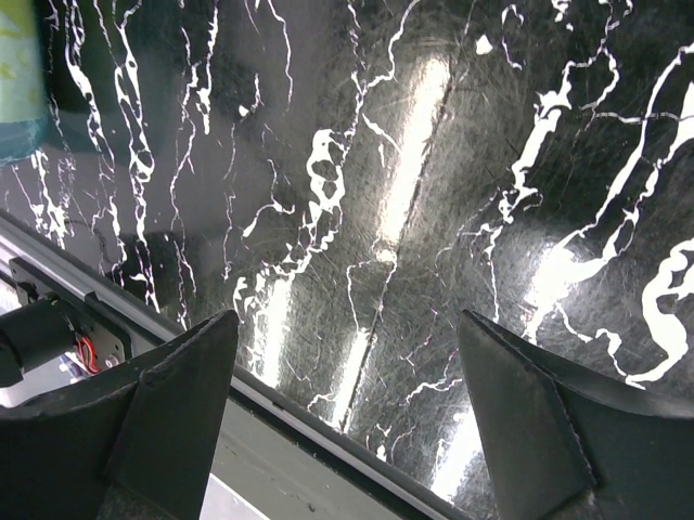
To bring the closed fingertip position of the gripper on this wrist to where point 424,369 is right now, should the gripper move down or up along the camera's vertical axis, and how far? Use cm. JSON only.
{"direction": "down", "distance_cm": 4.2}

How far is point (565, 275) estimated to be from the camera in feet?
0.611

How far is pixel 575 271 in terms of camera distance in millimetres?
184

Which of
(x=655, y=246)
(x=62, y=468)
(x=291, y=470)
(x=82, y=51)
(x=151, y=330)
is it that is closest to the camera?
(x=62, y=468)

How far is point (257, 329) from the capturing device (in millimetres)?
310

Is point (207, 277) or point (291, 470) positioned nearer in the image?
point (207, 277)

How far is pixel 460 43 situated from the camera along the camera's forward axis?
0.174 metres

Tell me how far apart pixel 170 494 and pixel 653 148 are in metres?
0.188

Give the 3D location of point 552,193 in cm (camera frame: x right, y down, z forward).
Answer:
(8.4, -3.0, 17.7)

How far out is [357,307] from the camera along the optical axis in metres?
0.254

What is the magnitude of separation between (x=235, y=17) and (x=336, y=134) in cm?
8.4

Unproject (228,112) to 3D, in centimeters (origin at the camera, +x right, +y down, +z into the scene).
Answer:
(-7.2, -9.0, 24.9)

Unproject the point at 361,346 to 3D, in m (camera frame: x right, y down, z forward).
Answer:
(0.006, 0.050, 0.263)

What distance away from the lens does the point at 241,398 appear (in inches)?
14.10

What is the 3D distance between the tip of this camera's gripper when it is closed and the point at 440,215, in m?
0.084

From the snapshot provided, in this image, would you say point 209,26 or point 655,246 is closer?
point 655,246

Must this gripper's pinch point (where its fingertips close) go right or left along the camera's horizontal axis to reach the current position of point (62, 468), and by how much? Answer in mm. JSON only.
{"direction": "left", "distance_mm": 39}

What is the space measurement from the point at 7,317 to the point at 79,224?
0.408 ft

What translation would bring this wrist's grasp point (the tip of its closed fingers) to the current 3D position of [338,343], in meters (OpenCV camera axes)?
(-0.006, 0.031, 0.124)

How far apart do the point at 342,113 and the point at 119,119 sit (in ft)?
0.613

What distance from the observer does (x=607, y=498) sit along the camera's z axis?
0.067m

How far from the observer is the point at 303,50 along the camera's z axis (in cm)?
21.0

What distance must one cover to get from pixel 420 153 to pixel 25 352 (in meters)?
0.422

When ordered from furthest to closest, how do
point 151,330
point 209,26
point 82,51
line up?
point 151,330 → point 82,51 → point 209,26

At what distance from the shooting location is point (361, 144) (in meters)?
0.213

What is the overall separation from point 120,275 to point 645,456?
409 millimetres

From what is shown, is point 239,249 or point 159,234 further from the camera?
point 159,234
